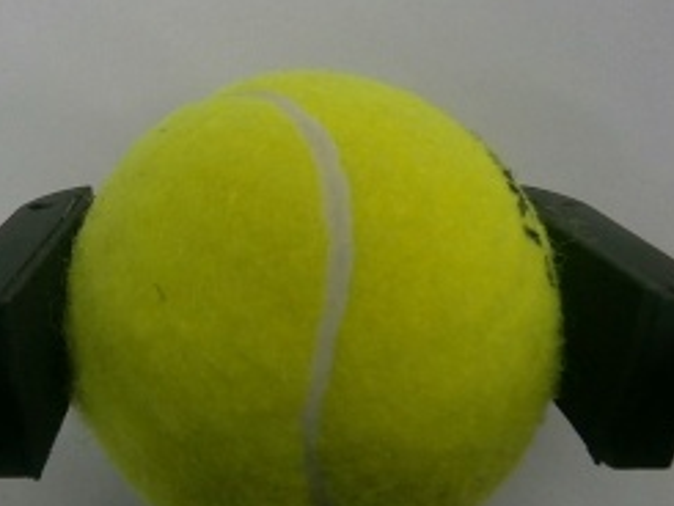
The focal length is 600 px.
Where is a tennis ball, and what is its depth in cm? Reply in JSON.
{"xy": [314, 314], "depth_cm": 6.5}
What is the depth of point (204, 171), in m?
0.072
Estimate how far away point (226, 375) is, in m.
0.066
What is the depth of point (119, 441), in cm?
7.5
